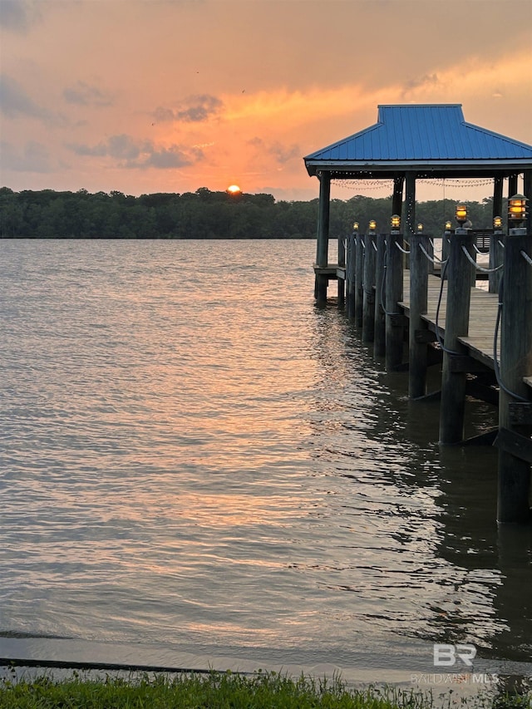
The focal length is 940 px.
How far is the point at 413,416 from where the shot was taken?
13891 mm

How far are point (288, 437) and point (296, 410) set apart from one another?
2115mm

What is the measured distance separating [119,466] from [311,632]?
522 cm

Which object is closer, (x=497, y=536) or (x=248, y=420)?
(x=497, y=536)

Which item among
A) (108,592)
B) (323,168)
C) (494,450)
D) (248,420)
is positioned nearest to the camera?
(108,592)

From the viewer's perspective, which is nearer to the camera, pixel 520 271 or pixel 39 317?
pixel 520 271

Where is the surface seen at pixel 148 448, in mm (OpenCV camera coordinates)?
(-1524, 1217, 12219)

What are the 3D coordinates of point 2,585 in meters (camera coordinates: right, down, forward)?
(-2.08, 1.82, 7.44)

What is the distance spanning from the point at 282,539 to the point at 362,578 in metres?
1.19

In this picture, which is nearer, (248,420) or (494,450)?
(494,450)

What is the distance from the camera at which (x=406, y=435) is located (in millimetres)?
12758

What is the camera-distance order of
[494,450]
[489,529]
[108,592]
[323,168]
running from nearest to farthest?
[108,592]
[489,529]
[494,450]
[323,168]

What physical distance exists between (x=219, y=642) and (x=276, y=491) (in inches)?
151

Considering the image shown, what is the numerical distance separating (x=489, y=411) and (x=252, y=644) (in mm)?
8918

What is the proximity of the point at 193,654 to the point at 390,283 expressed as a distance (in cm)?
1179

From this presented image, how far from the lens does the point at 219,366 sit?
66.2 feet

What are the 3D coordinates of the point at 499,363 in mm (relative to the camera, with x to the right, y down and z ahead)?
(2170, 85, 8750)

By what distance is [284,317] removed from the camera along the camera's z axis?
32.0m

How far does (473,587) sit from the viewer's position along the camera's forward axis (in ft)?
23.9

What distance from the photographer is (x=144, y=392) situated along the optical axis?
16.6m

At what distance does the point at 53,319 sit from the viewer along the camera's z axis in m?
32.7

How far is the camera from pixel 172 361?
2116 centimetres

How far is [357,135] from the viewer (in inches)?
1268
